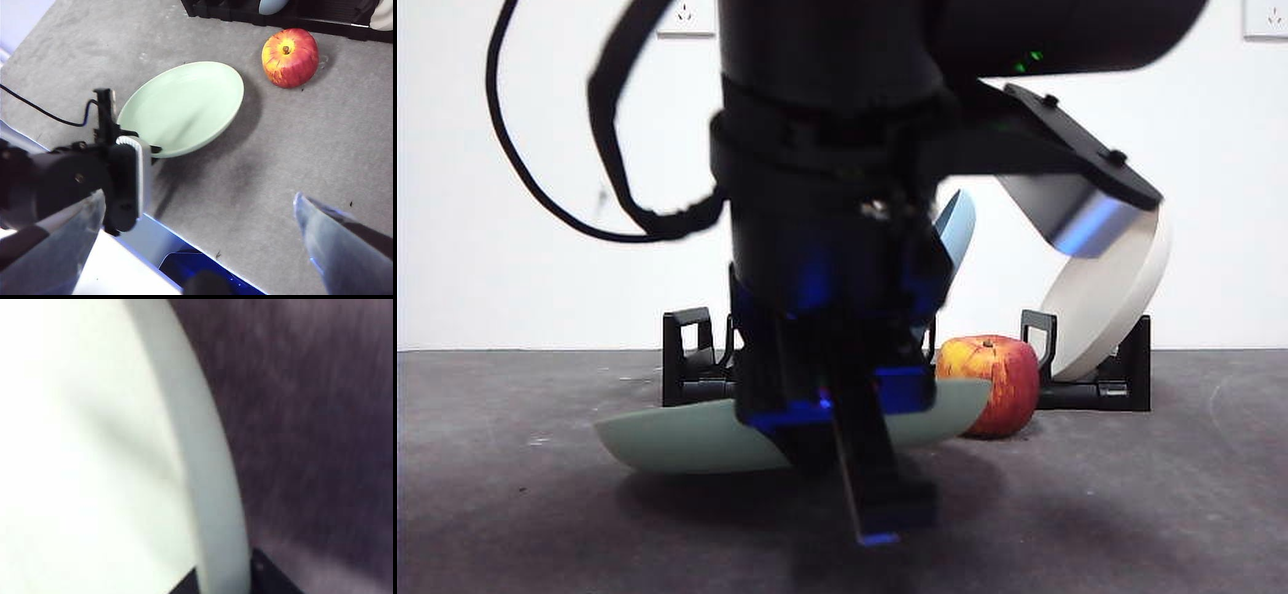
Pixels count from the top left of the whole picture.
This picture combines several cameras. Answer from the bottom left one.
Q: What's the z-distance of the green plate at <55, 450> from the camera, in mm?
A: 201 millimetres
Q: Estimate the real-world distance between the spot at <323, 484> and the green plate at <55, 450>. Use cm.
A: 10.4 centimetres
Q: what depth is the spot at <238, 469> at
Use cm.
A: 16.4 centimetres
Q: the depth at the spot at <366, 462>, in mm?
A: 137 millimetres
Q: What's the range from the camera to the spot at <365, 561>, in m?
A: 0.144 metres
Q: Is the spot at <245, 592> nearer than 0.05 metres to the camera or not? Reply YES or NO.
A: NO
